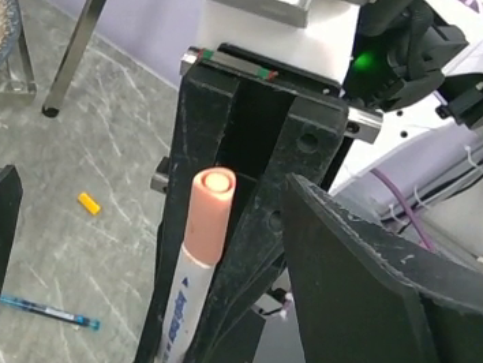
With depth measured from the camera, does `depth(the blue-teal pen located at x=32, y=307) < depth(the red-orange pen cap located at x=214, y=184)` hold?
no

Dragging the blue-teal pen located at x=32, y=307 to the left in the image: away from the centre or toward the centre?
away from the centre

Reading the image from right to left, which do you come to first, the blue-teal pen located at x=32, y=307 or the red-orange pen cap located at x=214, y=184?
the red-orange pen cap

